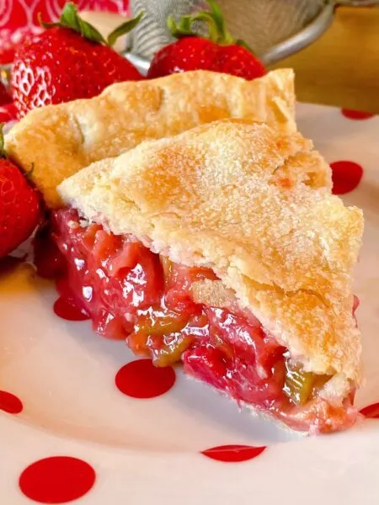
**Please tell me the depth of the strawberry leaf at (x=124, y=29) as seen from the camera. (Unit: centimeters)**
The depth is 35.9 centimeters.

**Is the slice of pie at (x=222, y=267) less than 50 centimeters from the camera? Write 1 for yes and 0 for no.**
1

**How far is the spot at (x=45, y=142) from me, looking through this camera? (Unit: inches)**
Depth: 12.5 inches.

